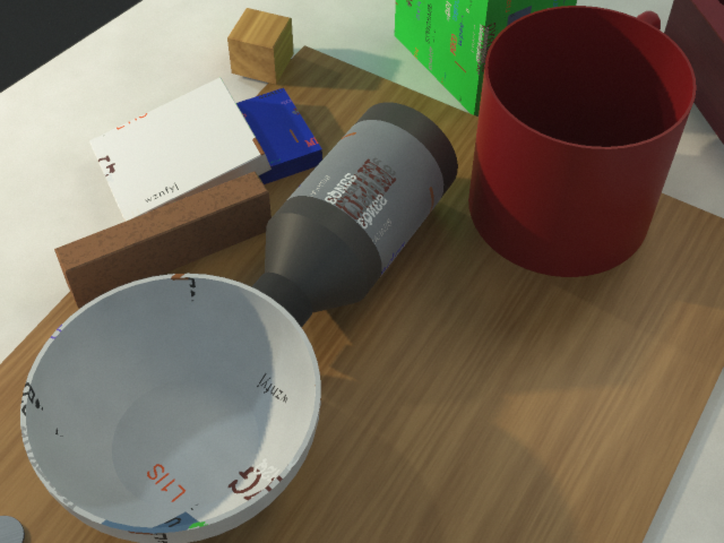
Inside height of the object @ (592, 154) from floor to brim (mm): 92
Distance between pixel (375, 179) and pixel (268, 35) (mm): 152
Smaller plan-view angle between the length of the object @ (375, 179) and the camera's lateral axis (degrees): 58
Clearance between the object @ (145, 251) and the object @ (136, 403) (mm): 34
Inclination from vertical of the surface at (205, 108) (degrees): 78
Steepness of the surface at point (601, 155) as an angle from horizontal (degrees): 90
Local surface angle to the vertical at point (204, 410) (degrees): 90
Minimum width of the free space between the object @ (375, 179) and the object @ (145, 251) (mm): 14
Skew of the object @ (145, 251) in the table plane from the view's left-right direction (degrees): 29
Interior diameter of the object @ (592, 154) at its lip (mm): 95
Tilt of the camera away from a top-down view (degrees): 37
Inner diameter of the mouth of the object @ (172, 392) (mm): 121
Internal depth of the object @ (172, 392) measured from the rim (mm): 44
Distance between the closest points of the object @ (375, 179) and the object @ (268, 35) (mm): 81
